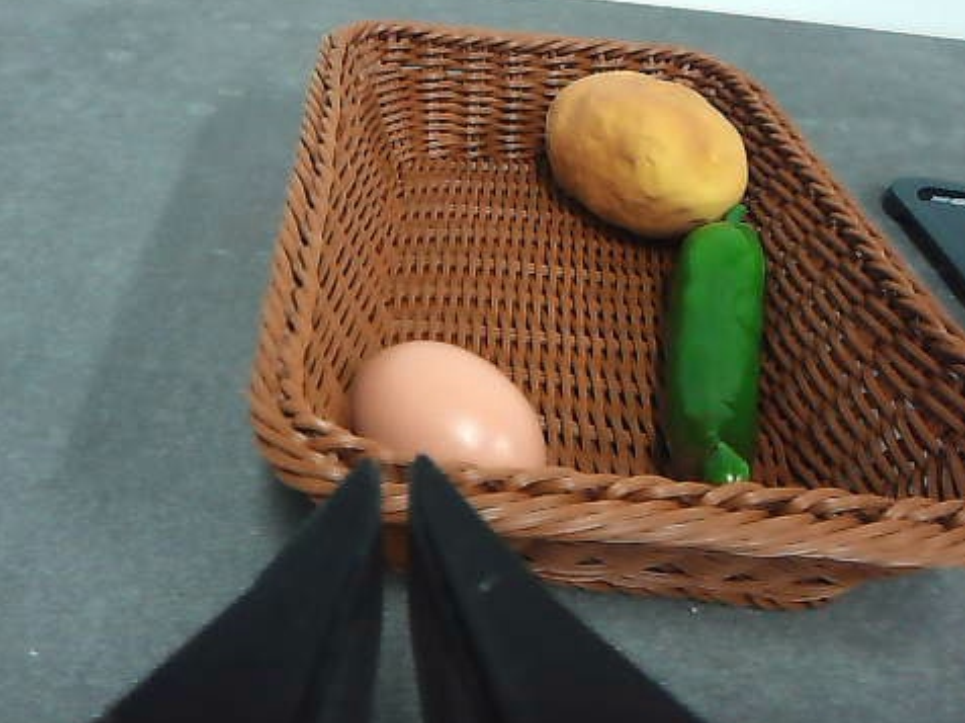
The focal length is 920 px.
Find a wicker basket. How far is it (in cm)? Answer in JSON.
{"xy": [342, 183], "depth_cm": 32.0}
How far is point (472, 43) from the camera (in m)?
0.43
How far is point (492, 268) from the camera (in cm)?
36.3
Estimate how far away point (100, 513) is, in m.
0.26
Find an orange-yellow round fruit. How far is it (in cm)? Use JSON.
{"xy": [644, 150], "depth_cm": 35.3}
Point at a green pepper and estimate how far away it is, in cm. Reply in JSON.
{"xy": [715, 347], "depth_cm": 29.2}
